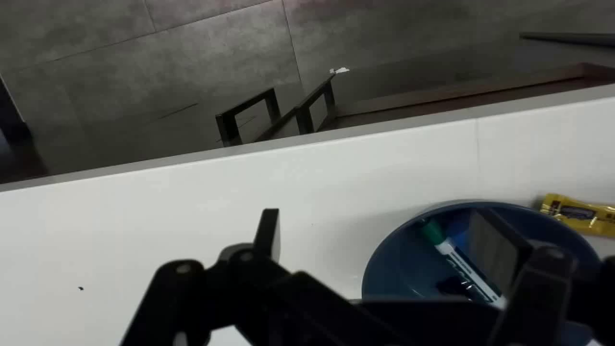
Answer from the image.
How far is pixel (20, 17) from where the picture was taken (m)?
It's about 1.521 meters away.
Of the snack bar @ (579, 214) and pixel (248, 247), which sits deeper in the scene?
I think the snack bar @ (579, 214).
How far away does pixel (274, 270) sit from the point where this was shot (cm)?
Somewhere near 10.6 centimeters.
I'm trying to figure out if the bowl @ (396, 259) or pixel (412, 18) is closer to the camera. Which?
That's the bowl @ (396, 259).
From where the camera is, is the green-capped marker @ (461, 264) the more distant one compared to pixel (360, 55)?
No
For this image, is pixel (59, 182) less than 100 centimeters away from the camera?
Yes
